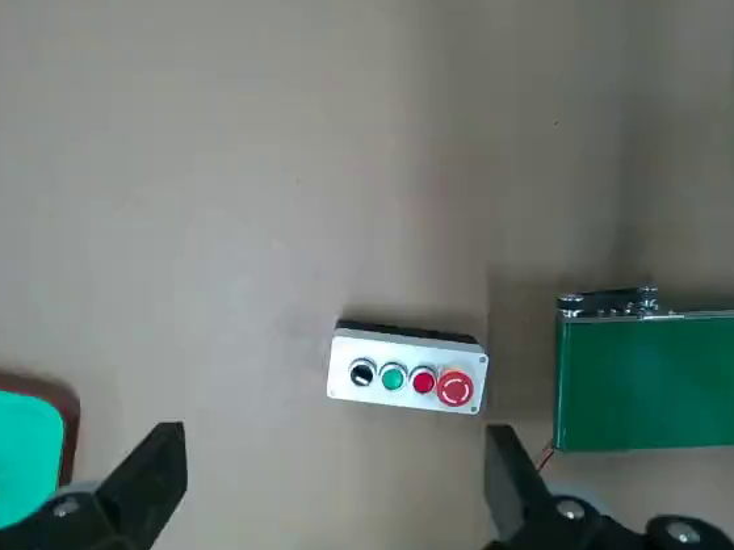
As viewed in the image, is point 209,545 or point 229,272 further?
point 209,545

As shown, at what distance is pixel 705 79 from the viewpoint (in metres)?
0.565

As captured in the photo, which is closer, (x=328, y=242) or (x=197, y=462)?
(x=328, y=242)

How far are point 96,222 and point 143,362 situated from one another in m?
0.176

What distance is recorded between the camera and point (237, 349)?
61.7 centimetres

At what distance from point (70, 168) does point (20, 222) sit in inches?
3.49

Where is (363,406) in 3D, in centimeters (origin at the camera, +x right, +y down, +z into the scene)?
(-0.5, 16.2, 63.3)

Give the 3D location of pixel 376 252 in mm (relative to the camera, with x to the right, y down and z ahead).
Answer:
(11, -26, 597)

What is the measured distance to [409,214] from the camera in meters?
0.589

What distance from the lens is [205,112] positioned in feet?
1.851

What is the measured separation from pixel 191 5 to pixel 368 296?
0.376 m

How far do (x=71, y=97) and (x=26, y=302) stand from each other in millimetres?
247

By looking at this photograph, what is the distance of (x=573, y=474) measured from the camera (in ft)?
2.146

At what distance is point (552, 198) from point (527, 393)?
23.9cm

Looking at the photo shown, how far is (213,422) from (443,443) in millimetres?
288

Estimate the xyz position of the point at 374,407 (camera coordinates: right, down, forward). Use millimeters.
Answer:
(10, 164, 634)

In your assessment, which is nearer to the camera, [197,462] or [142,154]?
[142,154]

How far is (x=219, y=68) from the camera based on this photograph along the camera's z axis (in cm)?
55.6

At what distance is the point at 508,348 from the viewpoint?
0.621 meters

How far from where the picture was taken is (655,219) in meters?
0.594

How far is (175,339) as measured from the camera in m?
0.614

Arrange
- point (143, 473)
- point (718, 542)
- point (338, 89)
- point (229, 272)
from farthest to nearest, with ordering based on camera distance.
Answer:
point (229, 272), point (338, 89), point (143, 473), point (718, 542)

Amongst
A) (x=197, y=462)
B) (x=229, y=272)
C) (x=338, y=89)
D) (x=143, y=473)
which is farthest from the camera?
(x=197, y=462)
